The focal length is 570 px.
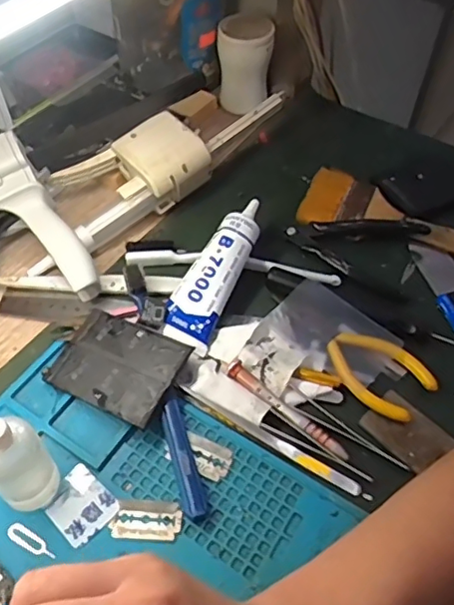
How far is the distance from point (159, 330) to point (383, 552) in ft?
0.664

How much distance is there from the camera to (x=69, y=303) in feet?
1.451

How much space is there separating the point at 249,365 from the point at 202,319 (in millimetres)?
47

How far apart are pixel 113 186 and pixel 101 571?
0.357 metres

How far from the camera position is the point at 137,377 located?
0.381 m

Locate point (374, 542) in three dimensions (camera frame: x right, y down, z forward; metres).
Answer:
(0.070, 0.114, 0.279)

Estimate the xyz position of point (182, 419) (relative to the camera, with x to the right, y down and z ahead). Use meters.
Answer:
(-0.029, 0.076, 0.375)

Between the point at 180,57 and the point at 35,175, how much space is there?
196 millimetres

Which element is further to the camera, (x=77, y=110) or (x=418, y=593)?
(x=77, y=110)

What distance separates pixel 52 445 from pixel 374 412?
0.693 feet

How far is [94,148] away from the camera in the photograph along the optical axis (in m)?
0.532

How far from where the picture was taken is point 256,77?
1.831ft

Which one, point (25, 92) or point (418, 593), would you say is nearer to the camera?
point (418, 593)

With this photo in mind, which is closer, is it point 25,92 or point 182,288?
point 182,288

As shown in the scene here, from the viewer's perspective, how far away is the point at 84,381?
0.386 meters

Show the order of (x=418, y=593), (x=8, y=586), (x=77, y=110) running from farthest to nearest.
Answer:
1. (x=77, y=110)
2. (x=8, y=586)
3. (x=418, y=593)

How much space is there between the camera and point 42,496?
342mm

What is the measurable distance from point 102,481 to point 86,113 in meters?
0.378

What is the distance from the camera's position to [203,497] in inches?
13.71

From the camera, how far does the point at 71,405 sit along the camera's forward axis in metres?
0.384

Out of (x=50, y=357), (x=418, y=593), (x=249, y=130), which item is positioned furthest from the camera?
(x=249, y=130)

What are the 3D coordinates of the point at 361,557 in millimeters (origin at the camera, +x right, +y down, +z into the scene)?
(63, 119, 273)

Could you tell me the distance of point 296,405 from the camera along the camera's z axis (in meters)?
0.384
